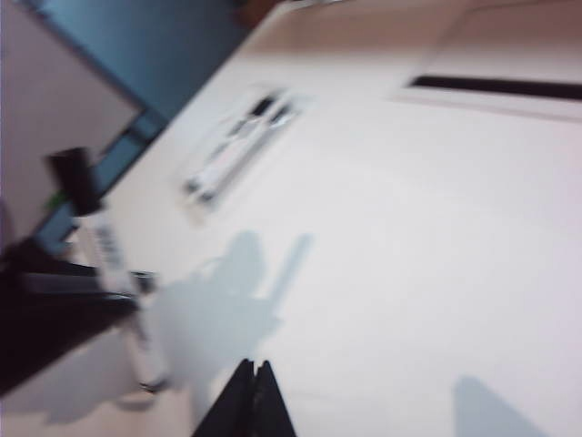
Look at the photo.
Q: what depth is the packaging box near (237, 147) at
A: Looking through the camera, the packaging box near (237, 147) is about 483mm away.
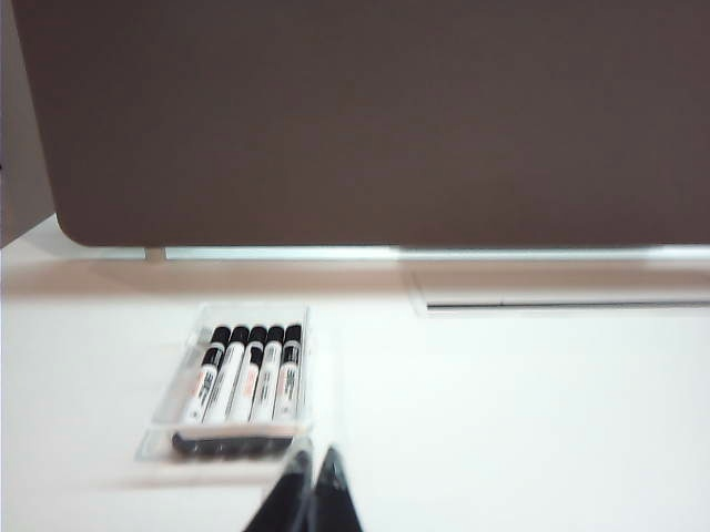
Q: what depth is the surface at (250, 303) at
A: Looking through the camera, the surface at (250, 303) is about 533mm away.
